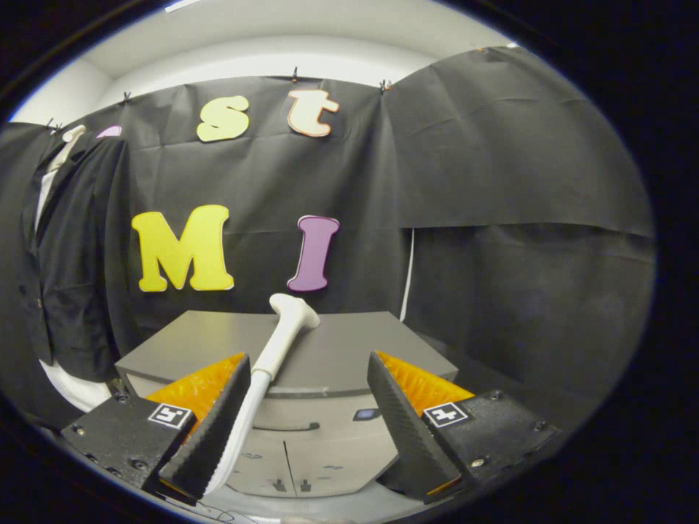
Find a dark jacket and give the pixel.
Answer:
(73, 262)

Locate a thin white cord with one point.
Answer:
[408,277]

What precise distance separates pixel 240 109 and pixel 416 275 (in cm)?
92.6

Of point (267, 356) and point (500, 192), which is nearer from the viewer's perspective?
point (267, 356)

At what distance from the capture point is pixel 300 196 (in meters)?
0.714

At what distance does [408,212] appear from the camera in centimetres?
73.5

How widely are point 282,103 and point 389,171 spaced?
49.4 centimetres

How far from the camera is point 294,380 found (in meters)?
0.267

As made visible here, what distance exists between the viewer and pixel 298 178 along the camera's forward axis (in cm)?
70.4

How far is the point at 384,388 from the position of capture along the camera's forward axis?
11.3 centimetres

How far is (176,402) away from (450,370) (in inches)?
13.67

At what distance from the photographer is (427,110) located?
56.4 cm

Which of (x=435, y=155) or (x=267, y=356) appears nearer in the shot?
(x=267, y=356)

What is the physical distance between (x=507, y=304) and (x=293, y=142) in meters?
0.832

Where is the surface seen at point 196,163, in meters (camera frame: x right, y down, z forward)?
(-0.488, -0.384, 0.584)

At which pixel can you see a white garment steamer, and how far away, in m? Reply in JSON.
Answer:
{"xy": [282, 342], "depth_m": 0.315}

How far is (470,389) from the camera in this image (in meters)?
0.529

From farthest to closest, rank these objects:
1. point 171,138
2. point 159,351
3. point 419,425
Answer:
point 171,138
point 159,351
point 419,425

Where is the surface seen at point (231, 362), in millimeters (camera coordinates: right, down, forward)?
(-71, 73, 119)

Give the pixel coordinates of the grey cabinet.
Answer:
(306, 444)

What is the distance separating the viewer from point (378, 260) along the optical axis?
30.97 inches
